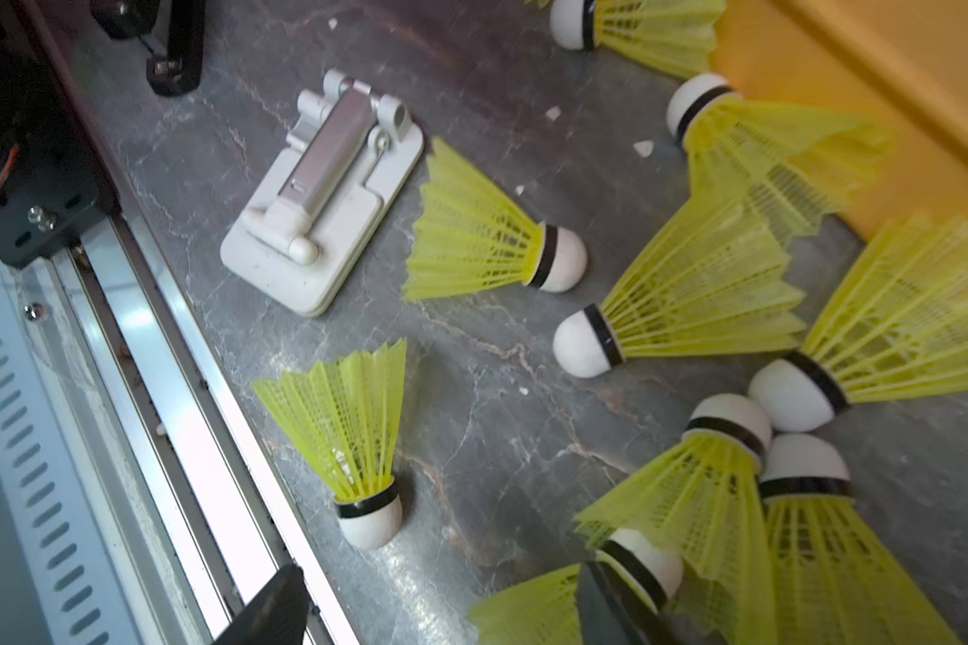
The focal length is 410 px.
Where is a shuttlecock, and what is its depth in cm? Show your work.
Location: (336, 408)
Endpoints: (329, 363), (381, 545)
Span in the image = √((381 − 329)² + (545 − 363)²) = 189 px
Physical span ≈ 7.5 cm
Distance from the camera = focal length × physical span / span in the image = 410 × 7.5 / 189 = 16.3 cm
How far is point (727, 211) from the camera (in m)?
0.14
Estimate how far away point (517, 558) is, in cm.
17.8
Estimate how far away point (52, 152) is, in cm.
24.1
